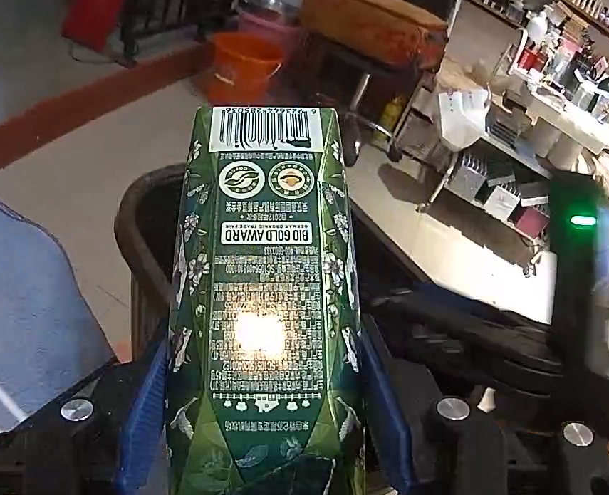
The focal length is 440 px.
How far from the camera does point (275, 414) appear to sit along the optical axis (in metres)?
0.083

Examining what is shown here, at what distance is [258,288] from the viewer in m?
0.095

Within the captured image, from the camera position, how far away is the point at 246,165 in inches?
4.51

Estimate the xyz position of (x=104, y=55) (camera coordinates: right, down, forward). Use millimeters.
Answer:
(-748, -718, 1411)

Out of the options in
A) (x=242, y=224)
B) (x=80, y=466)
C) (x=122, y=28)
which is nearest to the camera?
(x=80, y=466)

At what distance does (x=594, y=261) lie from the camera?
0.148 meters

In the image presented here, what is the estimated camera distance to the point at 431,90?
5.588 feet

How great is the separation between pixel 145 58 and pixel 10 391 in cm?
162.6

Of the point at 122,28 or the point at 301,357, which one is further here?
the point at 122,28

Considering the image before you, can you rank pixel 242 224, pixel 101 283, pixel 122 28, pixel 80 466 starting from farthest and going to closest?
pixel 122 28
pixel 101 283
pixel 242 224
pixel 80 466

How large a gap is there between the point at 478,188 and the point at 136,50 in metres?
1.401

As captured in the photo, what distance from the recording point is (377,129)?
182.2 cm

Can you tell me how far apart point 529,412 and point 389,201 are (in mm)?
1500

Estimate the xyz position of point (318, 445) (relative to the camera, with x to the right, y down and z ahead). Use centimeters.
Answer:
(0.4, 4.1, 8.3)

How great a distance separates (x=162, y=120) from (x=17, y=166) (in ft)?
1.875

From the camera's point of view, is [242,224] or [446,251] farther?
[446,251]

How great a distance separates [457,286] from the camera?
4.573ft

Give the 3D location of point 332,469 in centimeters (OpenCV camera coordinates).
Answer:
(0.7, 4.6, 8.3)

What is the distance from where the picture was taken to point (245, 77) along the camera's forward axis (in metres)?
1.574

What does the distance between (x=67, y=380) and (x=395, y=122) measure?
1.909 metres

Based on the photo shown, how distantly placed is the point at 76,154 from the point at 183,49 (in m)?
0.734

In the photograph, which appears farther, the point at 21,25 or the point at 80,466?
the point at 21,25

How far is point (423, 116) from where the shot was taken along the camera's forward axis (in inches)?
71.15
